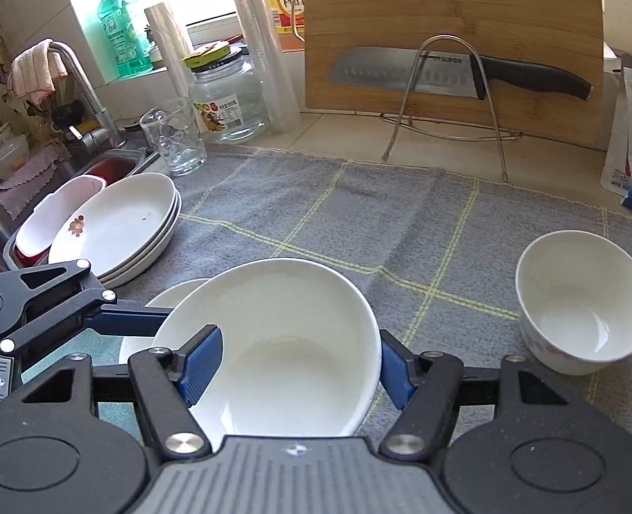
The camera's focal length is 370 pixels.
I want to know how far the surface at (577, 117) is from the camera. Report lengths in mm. 295 mm
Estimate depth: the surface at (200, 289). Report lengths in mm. 165 mm
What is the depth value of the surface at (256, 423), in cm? 14.9 cm
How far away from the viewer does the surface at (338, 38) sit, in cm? 39.5 cm
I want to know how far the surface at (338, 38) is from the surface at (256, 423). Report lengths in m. 0.418 m
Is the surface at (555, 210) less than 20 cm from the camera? No
